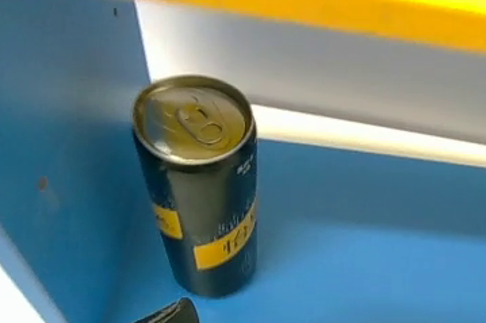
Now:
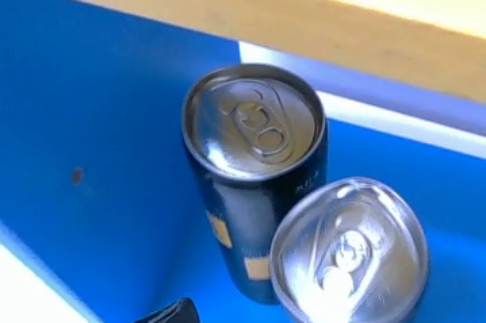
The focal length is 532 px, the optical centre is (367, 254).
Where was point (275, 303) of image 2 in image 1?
[219, 295]
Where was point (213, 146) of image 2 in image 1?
[162, 141]
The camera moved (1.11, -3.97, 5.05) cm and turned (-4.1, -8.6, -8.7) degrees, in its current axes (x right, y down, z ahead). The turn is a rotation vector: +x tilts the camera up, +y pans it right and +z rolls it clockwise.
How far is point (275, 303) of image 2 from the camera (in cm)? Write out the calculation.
In image 1: (219, 295)
Lens distortion: small
Without the rotation = (219, 295) rotated by (4.1, 8.6, 8.7) degrees = (301, 240)
Parallax in y = 240 - 303 = -63 px
Pixels from centre = 240 - 254 = -14 px
Depth = (focal length · move down - pixels from centre · move ahead) / parallax = (532 · (-3.97) - (-14) · 5.05) / (-63) = (-2112.04 - (-70.7)) / (-63) = -2041.34 / (-63) = 32.4 cm
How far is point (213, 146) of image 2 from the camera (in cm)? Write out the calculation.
In image 1: (162, 141)
Lens distortion: small
Without the rotation = (162, 141) rotated by (4.1, 8.6, 8.7) degrees = (268, 83)
Parallax in y = 83 - 146 = -63 px
Pixels from centre = 83 - 254 = -171 px
Depth = (focal length · move down - pixels from centre · move ahead) / parallax = (532 · (-3.97) - (-171) · 5.05) / (-63) = (-2112.04 - (-863.55)) / (-63) = -1248.49 / (-63) = 19.8 cm
